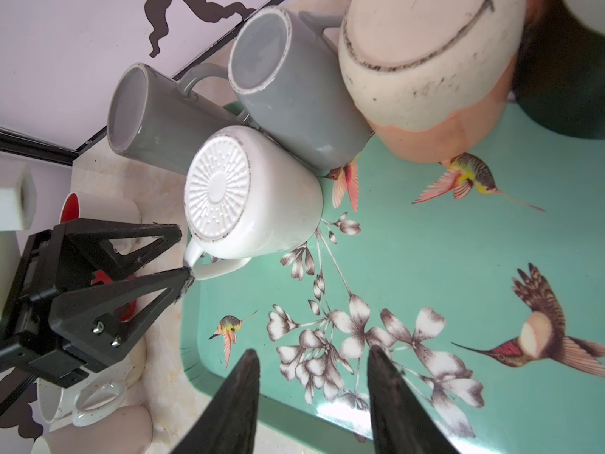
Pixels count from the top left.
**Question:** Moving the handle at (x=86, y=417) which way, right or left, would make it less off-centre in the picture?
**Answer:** right

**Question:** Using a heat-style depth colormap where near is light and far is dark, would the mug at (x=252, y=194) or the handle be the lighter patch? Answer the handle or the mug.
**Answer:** the mug

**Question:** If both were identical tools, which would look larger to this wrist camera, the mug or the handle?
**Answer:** the mug

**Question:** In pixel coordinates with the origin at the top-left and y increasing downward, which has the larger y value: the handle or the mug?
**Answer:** the handle

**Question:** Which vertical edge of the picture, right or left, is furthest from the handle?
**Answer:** right

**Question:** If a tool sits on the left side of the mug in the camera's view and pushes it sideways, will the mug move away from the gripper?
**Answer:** no

